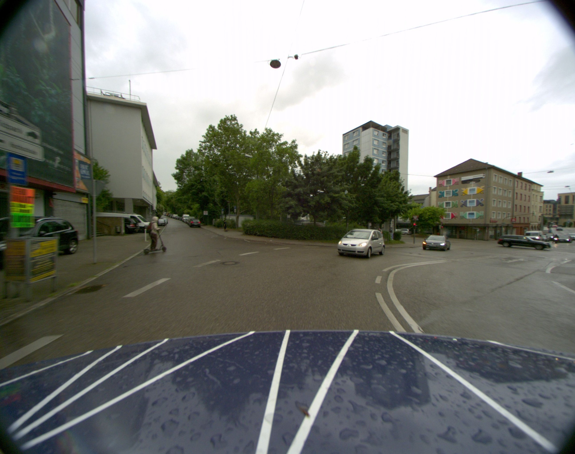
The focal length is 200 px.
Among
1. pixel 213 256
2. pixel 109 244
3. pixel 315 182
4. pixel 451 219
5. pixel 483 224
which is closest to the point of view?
pixel 213 256

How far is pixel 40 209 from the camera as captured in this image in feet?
36.6

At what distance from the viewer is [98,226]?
19.0 m

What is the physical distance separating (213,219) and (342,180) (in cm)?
3382

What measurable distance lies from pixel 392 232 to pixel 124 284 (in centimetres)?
2903

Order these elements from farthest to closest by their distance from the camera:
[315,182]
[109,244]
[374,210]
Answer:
[374,210] → [315,182] → [109,244]

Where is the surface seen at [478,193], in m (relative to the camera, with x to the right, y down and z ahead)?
(42.64, -8.05, 45.35)

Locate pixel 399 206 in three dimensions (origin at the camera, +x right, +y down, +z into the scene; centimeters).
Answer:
(1226, -250, 2237)

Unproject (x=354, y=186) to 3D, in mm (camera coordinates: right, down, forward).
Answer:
(6939, -4448, 21230)

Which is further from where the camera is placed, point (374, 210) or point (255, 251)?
point (374, 210)

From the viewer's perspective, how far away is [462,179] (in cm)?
4775

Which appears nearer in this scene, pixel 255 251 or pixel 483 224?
pixel 255 251

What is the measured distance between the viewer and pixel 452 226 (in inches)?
1964

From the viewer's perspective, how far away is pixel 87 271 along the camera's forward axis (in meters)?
7.08

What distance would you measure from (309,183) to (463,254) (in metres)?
14.1

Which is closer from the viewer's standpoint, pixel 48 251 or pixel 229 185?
pixel 48 251

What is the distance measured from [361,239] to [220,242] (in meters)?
10.7

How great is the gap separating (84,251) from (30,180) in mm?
4001

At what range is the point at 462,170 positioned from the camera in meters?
47.3

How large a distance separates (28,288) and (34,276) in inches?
10.1

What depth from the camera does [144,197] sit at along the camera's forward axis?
25.8 m

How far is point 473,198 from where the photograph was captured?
46058 mm

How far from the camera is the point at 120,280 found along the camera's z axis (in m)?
6.34
